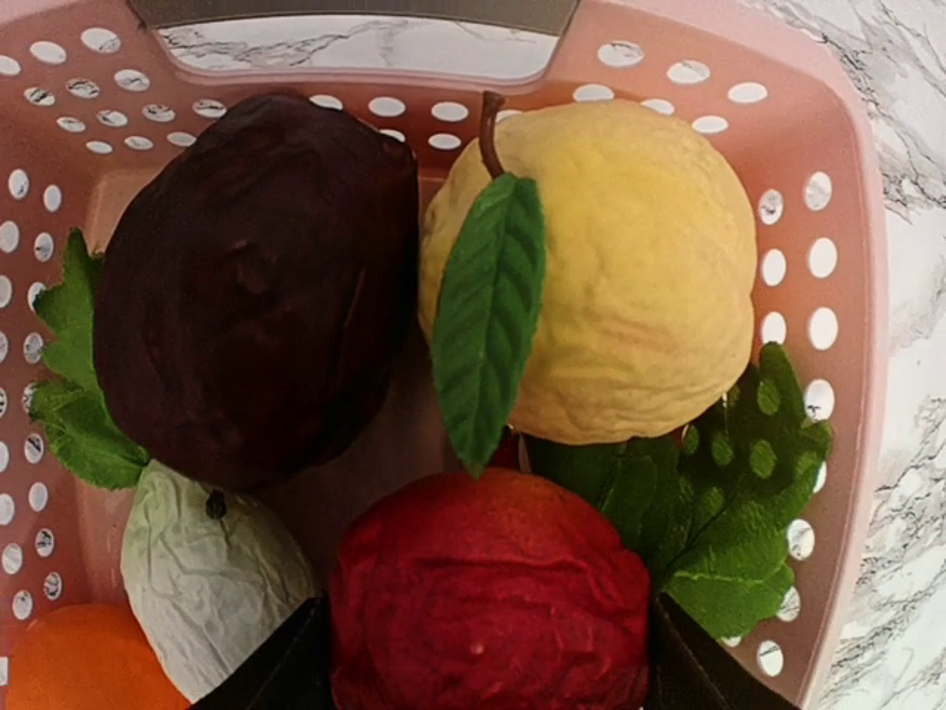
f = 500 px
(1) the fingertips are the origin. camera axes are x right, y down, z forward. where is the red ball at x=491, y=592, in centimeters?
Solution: 0.0, -1.9, -2.3
